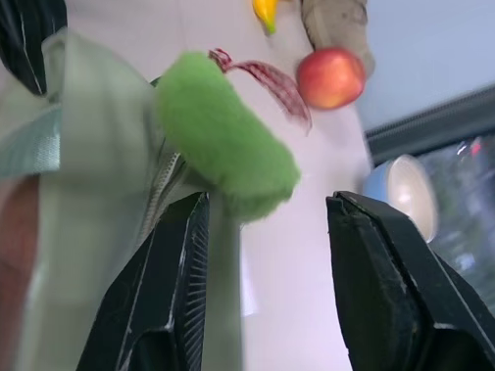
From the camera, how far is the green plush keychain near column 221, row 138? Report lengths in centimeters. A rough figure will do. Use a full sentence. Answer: The distance between the lens and the green plush keychain near column 221, row 138 is 11 cm.
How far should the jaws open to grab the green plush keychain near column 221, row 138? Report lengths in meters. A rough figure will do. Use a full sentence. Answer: The physical width of the green plush keychain near column 221, row 138 comes out to 0.02 m.
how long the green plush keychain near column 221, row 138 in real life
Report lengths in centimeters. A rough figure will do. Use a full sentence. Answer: Physically, the green plush keychain near column 221, row 138 is about 5 cm in length.
